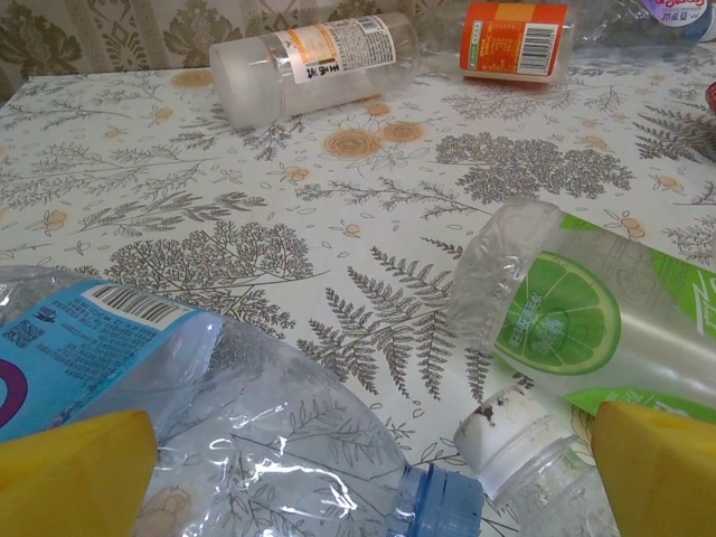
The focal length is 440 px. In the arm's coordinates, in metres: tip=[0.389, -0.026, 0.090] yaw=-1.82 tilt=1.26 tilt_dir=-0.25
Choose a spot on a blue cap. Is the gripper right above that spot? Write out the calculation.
Blue cap: at (448, 503)
Spot straight below the gripper: (369, 531)
Offset right in the image ≈ 0.019 m
Offset up in the image ≈ -0.005 m (measured in the arm's xy plane; from this camera angle, the point appears above the landing spot)
Image right, in the arm's axes = (cos(yaw), sin(yaw)) = (cos(-1.82), sin(-1.82)) = (-0.247, -0.969)
Image up, in the arm's axes = (-sin(yaw), cos(yaw)) = (0.969, -0.247)
Move = offset right · image right + offset up · image up = 0.019 · (-0.247, -0.969) + (-0.005) · (0.969, -0.247) = (-0.010, -0.017) m
Goal = tip + move = (0.389, -0.026) + (-0.010, -0.017) = (0.379, -0.043) m
Distance to move = √((-0.010)² + (-0.017)²) = 0.01972 m
Lined up (within 0.02 m)? 0.01972 < 0.02, so yes
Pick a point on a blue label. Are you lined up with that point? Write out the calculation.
Blue label: at (92, 349)
Spot straight below the gripper: (369, 531)
Offset right in the image ≈ -0.090 m
Offset up in the image ≈ 0.040 m
Image right, in the arm's axes = (cos(yaw), sin(yaw)) = (cos(-1.82), sin(-1.82)) = (-0.247, -0.969)
Image up, in the arm's axes = (-sin(yaw), cos(yaw)) = (0.969, -0.247)
Move = offset right · image right + offset up · image up = -0.090 · (-0.247, -0.969) + 0.040 · (0.969, -0.247) = (0.061, 0.077) m
Goal = tip + move = (0.389, -0.026) + (0.061, 0.077) = (0.450, 0.051) m
Distance to move = √(0.061² + 0.077²) = 0.098 m
Lined up (within 0.02 m)? 0.098 ≥ 0.02, so no
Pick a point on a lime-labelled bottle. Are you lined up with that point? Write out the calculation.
Lime-labelled bottle: at (571, 319)
Spot straight below the gripper: (369, 531)
Offset right in the image ≈ 0.067 m
Offset up in the image ≈ 0.049 m
Image right, in the arm's axes = (cos(yaw), sin(yaw)) = (cos(-1.82), sin(-1.82)) = (-0.247, -0.969)
Image up, in the arm's axes = (-sin(yaw), cos(yaw)) = (0.969, -0.247)
Move = offset right · image right + offset up · image up = 0.067 · (-0.247, -0.969) + 0.049 · (0.969, -0.247) = (0.031, -0.077) m
Goal = tip + move = (0.389, -0.026) + (0.031, -0.077) = (0.420, -0.103) m
Distance to move = √(0.031² + (-0.077)²) = 0.083 m
Lined up (within 0.02 m)? 0.083 ≥ 0.02, so no
